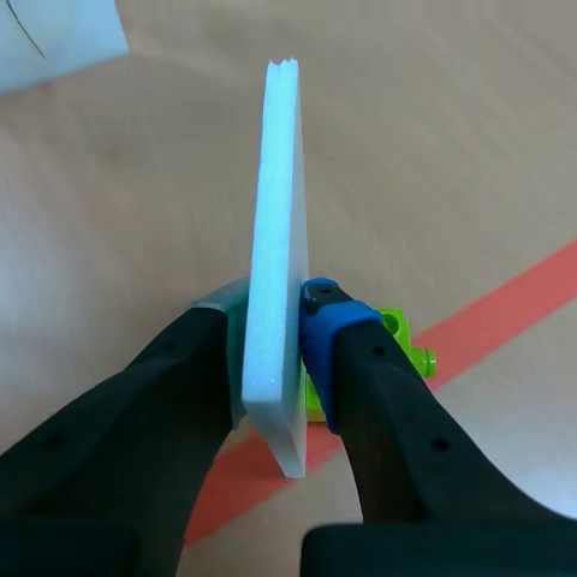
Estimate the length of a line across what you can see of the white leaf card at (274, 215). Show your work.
Actual size ~ 9.4 cm
Endpoints: (273, 454), (276, 62)
Size in the image = sqrt((276 - 273)**2 + (454 - 62)**2) = 392 px
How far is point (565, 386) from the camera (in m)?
0.180
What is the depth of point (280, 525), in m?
0.151
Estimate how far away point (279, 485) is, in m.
0.157
